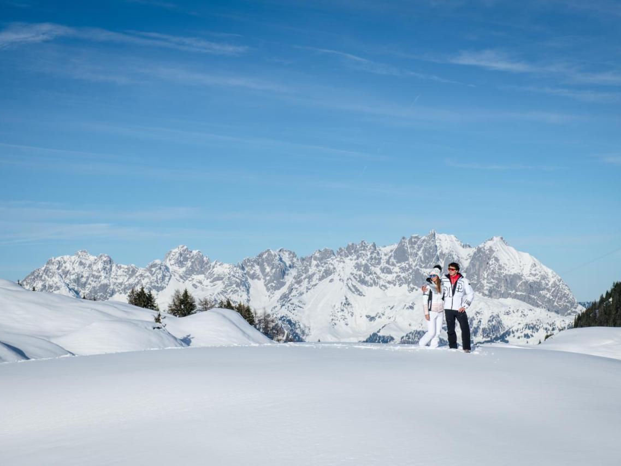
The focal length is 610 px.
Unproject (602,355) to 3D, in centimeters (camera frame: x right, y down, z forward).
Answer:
(1480, 620, 3088)

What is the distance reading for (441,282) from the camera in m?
17.9

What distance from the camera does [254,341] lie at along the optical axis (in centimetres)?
4847

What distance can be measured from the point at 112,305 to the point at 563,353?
4589 cm

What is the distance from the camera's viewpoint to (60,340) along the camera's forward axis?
37.1 meters

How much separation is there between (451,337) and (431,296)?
1.33 m

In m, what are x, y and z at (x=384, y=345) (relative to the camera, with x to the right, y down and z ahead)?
(2.60, 3.94, 21.47)

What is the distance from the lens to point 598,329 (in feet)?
118

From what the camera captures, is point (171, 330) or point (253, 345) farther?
point (171, 330)

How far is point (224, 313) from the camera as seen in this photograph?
5339 cm

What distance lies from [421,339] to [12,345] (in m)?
24.2

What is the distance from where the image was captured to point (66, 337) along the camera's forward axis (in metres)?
37.5

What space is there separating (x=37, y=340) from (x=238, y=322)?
18.9 m

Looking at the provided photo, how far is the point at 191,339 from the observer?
46.9 meters

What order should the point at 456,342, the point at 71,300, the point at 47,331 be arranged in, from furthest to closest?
the point at 71,300, the point at 47,331, the point at 456,342

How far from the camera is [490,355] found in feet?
55.3

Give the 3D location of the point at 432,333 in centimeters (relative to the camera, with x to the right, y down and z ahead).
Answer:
(379, 312, 1901)

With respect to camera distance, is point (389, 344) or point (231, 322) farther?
point (231, 322)

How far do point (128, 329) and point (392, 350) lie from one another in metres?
24.9

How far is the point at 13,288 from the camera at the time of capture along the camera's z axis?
52.7 meters

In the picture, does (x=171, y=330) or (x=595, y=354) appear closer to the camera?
(x=595, y=354)

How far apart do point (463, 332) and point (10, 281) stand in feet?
170

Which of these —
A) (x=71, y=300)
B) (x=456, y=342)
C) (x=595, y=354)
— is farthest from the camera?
(x=71, y=300)
